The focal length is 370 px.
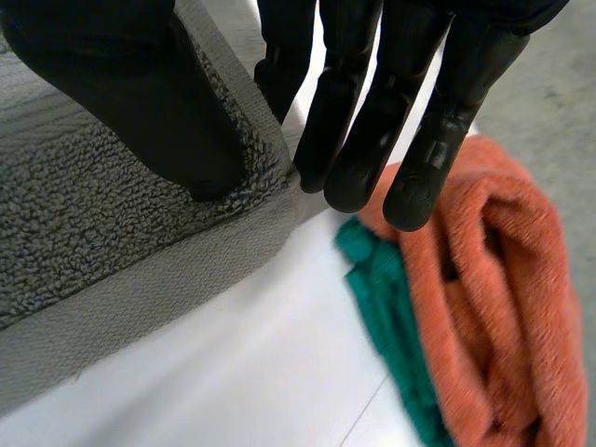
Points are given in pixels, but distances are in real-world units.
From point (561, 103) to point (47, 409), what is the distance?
64.2 cm

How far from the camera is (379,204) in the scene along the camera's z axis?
233mm

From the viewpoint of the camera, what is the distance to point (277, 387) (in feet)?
0.698

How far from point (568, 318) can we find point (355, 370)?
0.432 feet

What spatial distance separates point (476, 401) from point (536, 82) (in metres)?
0.483

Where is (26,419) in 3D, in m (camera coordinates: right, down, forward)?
(-0.101, 0.075, 0.138)

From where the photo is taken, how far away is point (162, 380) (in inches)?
6.79

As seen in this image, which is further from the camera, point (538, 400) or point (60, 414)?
point (538, 400)

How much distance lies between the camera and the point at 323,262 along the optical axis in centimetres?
26.5

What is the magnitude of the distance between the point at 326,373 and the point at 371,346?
5.0 cm

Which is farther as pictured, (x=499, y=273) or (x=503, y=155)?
(x=503, y=155)

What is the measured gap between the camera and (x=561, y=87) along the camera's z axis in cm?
50.2

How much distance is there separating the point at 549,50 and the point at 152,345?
1.967 ft

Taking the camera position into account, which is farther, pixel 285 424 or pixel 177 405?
pixel 285 424

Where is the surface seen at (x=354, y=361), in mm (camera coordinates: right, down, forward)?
(42, 100, 258)

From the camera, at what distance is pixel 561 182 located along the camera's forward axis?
54.5cm

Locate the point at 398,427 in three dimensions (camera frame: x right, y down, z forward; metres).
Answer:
(0.076, 0.153, 0.268)

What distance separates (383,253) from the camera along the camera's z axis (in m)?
0.248

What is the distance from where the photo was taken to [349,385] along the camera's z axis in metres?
0.249

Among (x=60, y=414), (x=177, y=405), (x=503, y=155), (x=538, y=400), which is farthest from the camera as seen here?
(x=503, y=155)

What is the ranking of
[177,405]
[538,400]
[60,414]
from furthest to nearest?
[538,400] > [177,405] > [60,414]

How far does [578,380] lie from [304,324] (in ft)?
0.501

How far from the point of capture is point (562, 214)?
1.838 feet
